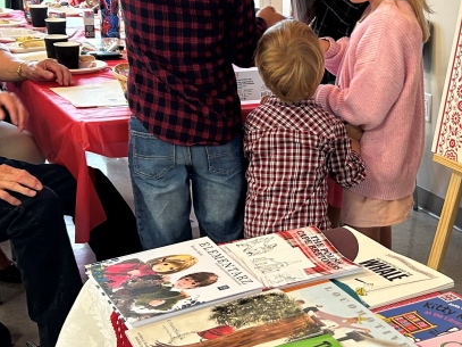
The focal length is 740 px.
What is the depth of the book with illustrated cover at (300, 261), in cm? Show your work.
Edges: (228, 254), (350, 231)
Actual size ~ 23.4 cm
Size in the image = sqrt((350 - 228)**2 + (254 - 231)**2) = 124 px
Distance = focal length * actual size / size in the image = 740 * 23.4 / 124 = 139.6 cm
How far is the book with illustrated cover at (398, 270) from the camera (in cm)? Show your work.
Edges: (339, 229), (453, 286)
Actual size ~ 23.5 cm
Size in the image = sqrt((453 - 339)**2 + (286 - 229)**2) = 127 px
Distance = focal length * actual size / size in the image = 740 * 23.5 / 127 = 136.9 cm
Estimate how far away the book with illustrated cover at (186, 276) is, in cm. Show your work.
Edges: (89, 267), (262, 287)
Actual size ~ 30.1 cm
Size in the image = sqrt((262 - 89)**2 + (287 - 267)**2) = 174 px
Distance = focal length * actual size / size in the image = 740 * 30.1 / 174 = 128.0 cm
